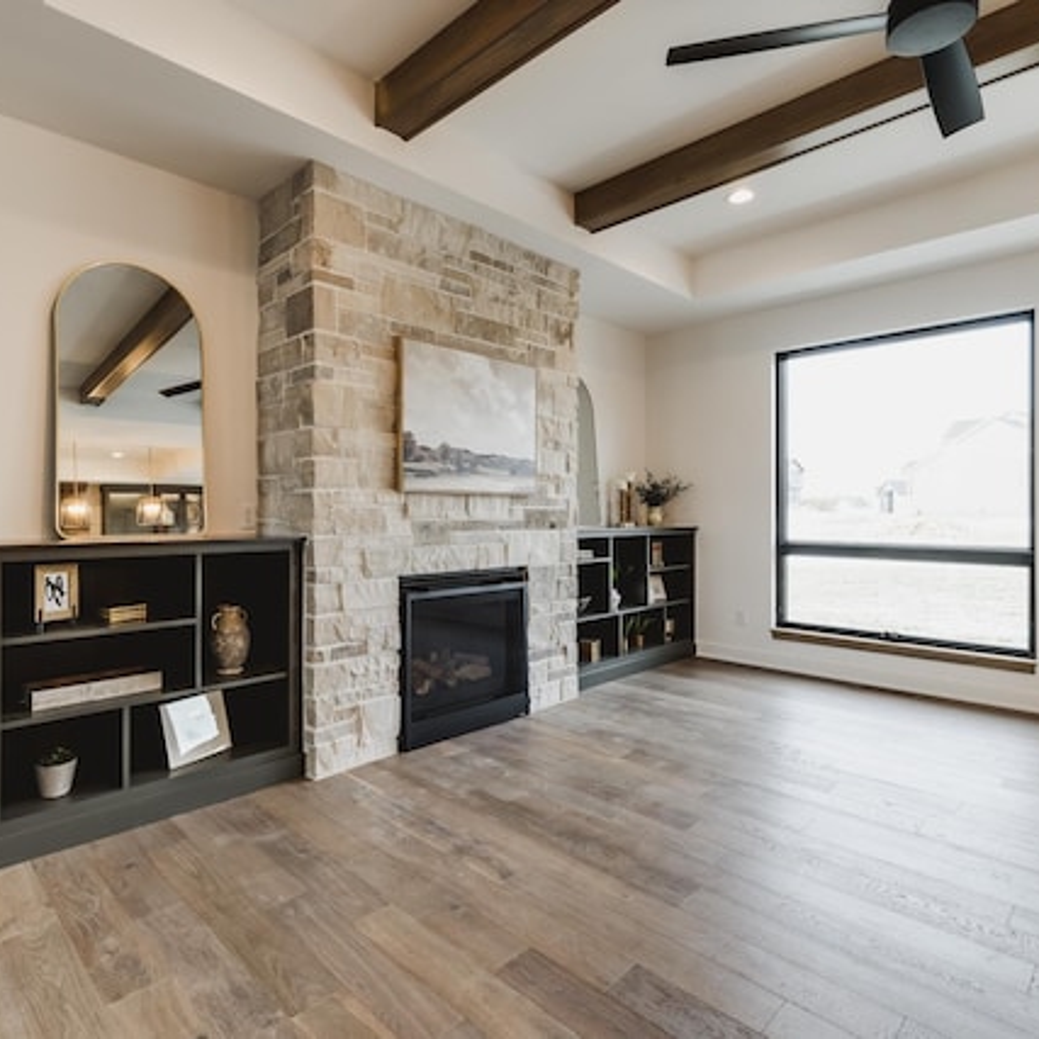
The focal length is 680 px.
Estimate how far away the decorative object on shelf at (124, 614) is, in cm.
284.3
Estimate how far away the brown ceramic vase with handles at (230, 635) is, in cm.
314.6
